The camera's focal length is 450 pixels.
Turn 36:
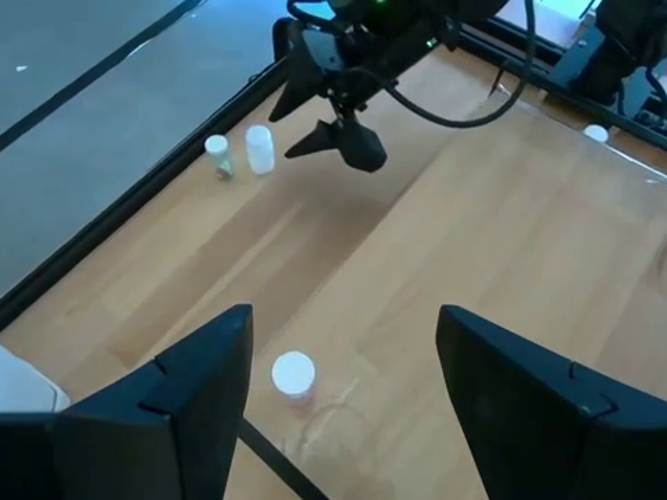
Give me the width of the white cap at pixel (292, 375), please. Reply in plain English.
The width across the white cap at pixel (292, 375) works out to 2.5 cm.
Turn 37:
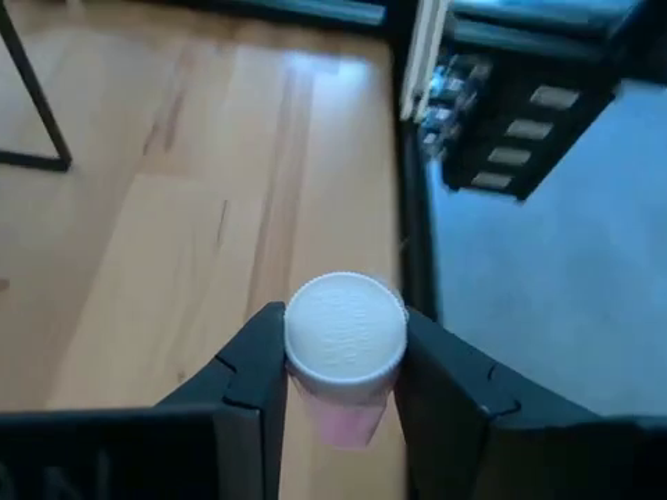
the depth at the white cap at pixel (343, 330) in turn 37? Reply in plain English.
The camera sees the white cap at pixel (343, 330) in turn 37 at a depth of 9.4 cm.
